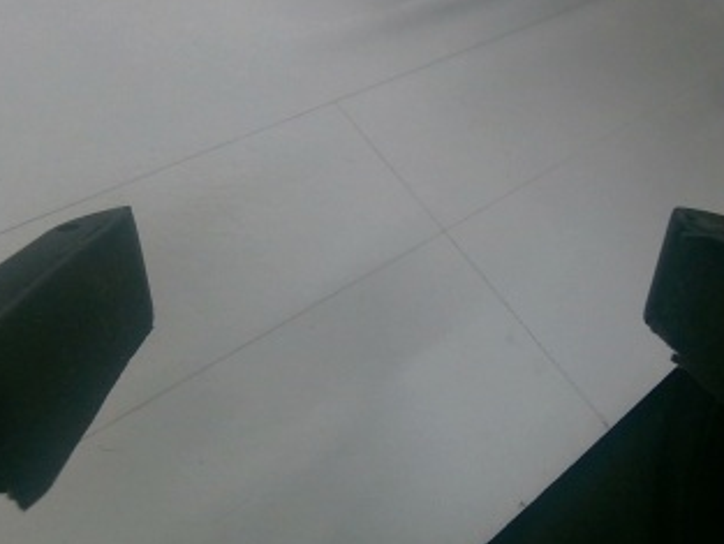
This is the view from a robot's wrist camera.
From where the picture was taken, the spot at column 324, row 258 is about 21.3cm away.
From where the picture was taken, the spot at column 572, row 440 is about 19.2cm away.
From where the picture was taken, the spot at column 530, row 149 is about 26.2cm away.
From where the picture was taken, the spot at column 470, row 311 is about 21.2cm away.
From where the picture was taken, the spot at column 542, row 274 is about 22.6cm away.
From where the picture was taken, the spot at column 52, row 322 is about 6.3cm away.
